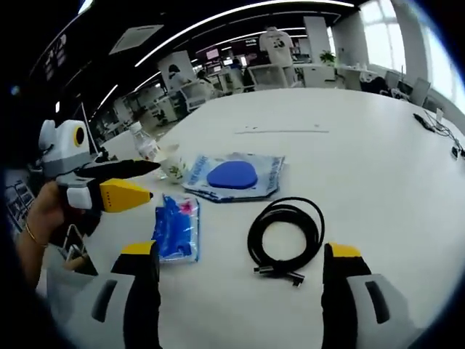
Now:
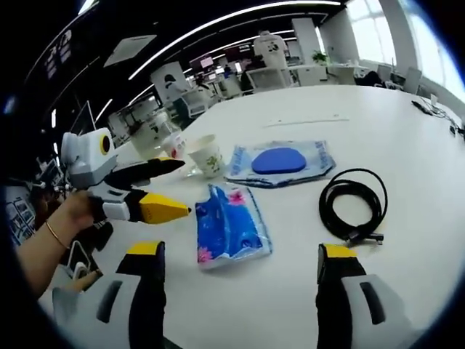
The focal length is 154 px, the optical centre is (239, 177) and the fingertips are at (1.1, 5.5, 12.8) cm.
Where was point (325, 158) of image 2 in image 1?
[273, 179]
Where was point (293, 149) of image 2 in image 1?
[250, 164]
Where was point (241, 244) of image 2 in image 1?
[177, 249]
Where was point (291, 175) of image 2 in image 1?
[237, 192]
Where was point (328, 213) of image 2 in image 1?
[255, 239]
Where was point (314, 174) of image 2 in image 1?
[258, 195]
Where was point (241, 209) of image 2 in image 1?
[186, 219]
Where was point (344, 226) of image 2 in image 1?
[264, 257]
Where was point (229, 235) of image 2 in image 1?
[167, 239]
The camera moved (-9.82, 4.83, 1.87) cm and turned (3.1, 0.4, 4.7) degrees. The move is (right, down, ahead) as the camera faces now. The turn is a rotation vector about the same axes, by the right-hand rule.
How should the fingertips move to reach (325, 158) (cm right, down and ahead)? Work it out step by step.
Same point in image 1: (273, 179)
Lens distortion: too large to triangulate
Estimated depth ≈ 25.1 cm
Right of the camera ≈ 16.0 cm
Down from the camera ≈ -3.5 cm
From the fingertips = (right, down, depth) - fingertips = (16.0, -3.5, 25.1) - (1.1, 5.5, 12.8) = (14.9, -9.0, 12.3) cm
Would the fingertips close on that exact spot? no
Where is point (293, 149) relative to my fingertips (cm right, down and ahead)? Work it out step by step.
Same point in image 1: (250, 164)
Lens distortion: too large to triangulate
Estimated depth ≈ 31.3 cm
Right of the camera ≈ 11.7 cm
Down from the camera ≈ -6.0 cm
From the fingertips = (right, down, depth) - fingertips = (11.7, -6.0, 31.3) - (1.1, 5.5, 12.8) = (10.6, -11.5, 18.5) cm
Would the fingertips close on that exact spot? no
